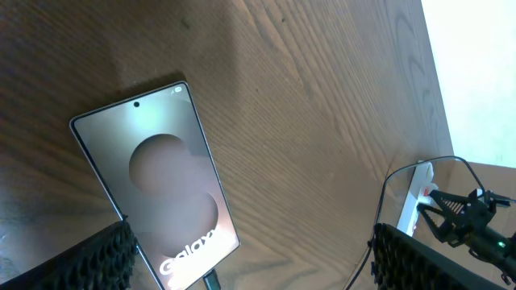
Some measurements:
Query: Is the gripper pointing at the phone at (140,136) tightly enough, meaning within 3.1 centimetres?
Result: Nope.
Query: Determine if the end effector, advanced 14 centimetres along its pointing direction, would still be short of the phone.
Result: Nope.
